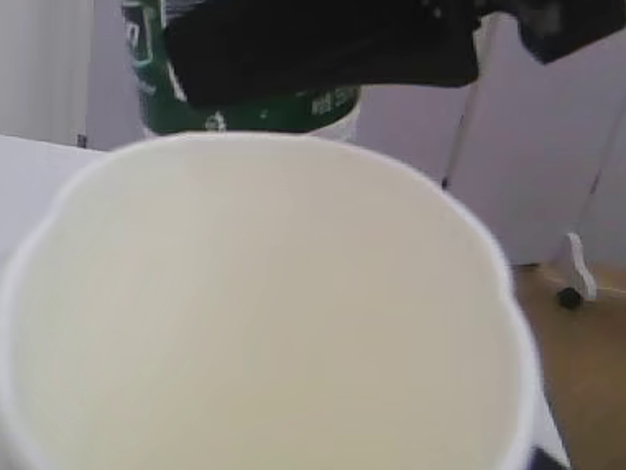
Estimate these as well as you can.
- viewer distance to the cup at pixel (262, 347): 13.2 cm.
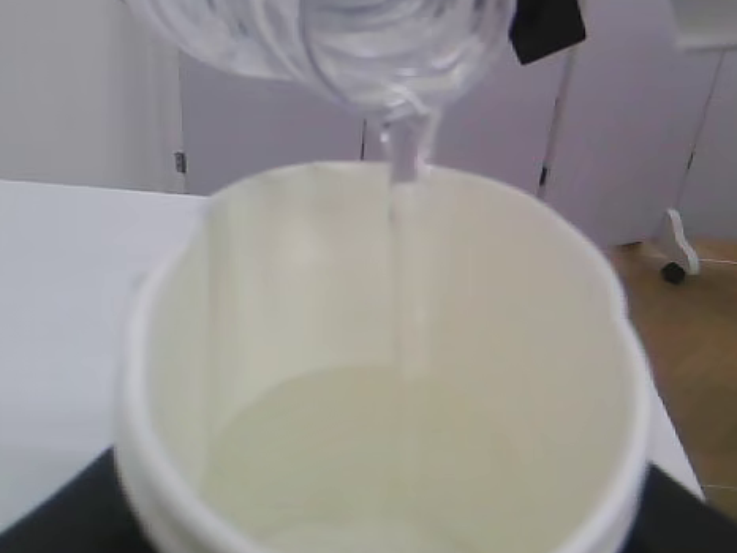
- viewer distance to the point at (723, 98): 171.8 cm.
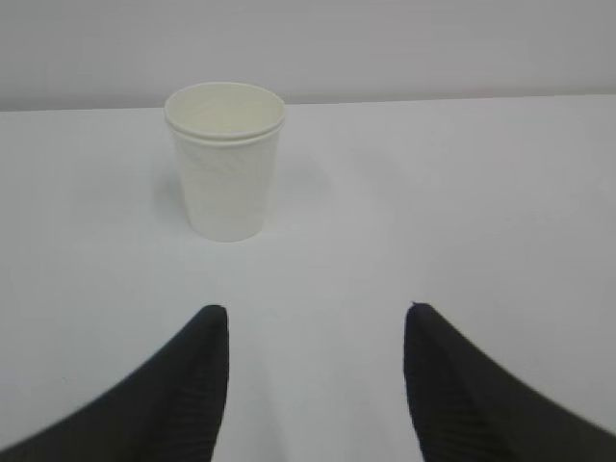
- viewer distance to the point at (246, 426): 21.6 cm.
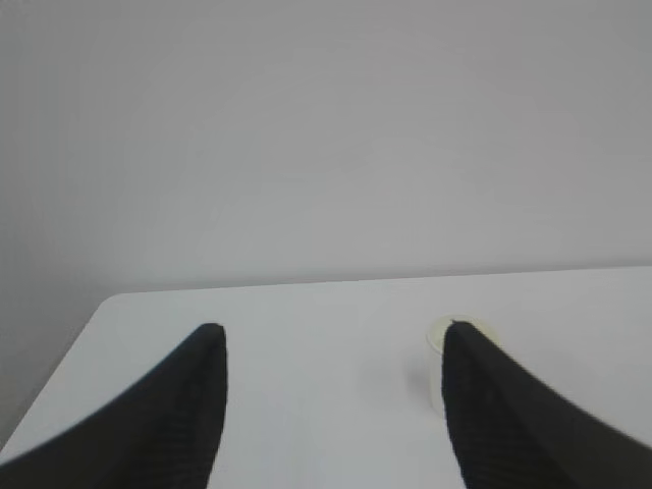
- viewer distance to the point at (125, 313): 68.9 cm.
